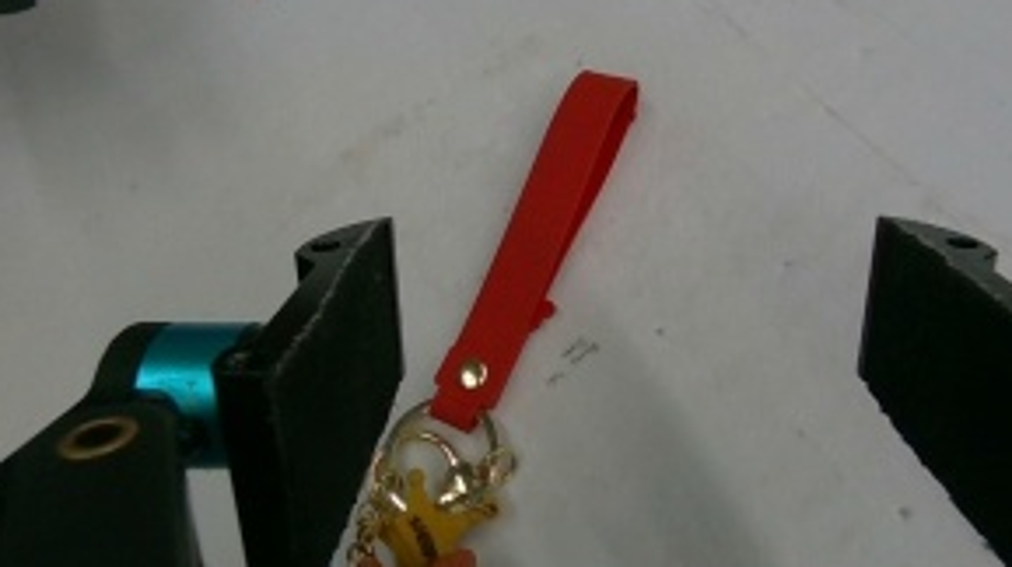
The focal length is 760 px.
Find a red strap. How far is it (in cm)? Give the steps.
Location: (597, 110)
Edge pixels: (458, 424), (615, 79)
Size in the image = sqrt((615 - 458)^2 + (424 - 79)^2) = 379 px
Physical size: about 10.3 cm
Distance from the camera = focal length * physical size / size in the image = 760 * 10.3 / 379 = 20.7 cm
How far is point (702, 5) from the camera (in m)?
0.244
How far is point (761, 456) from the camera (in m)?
0.176
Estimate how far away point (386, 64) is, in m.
0.253
